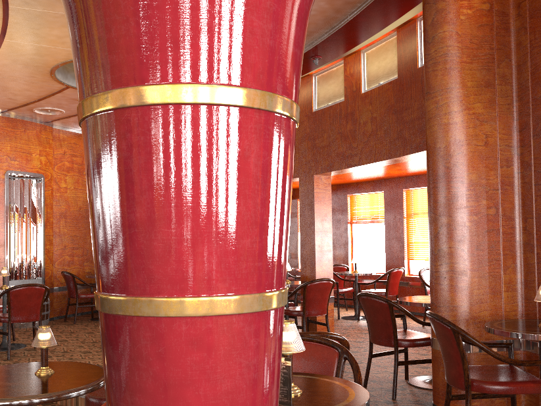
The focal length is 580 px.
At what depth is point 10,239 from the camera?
28.9 feet

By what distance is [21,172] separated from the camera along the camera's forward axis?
8779 mm

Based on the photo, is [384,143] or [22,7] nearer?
[22,7]

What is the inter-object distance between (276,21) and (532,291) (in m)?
3.94

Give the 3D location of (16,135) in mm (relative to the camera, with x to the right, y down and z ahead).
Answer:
(-3860, -1031, 8765)

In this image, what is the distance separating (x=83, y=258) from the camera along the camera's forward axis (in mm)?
10019

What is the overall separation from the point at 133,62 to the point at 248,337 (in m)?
0.33

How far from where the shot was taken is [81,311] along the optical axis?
991 centimetres

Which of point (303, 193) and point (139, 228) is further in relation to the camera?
point (303, 193)

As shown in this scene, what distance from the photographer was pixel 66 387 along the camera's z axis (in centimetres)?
277

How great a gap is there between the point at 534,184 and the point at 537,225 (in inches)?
11.0

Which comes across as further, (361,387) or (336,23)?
(336,23)

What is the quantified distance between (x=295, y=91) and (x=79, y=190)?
987 centimetres

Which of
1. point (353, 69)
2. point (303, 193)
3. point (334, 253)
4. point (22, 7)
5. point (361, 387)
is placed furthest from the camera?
point (334, 253)

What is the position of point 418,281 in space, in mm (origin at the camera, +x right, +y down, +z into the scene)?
(2376, 1270, 9435)

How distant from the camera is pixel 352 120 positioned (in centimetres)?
664

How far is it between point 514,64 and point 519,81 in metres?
0.14

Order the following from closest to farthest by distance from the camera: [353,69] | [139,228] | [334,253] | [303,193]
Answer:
[139,228]
[353,69]
[303,193]
[334,253]

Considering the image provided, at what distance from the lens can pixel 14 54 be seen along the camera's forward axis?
596 cm

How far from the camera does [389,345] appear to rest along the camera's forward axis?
4.65 m

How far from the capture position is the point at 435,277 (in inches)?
167

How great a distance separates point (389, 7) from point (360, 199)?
232 inches

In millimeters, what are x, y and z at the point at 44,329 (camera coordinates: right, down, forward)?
(-1210, 675, 3060)
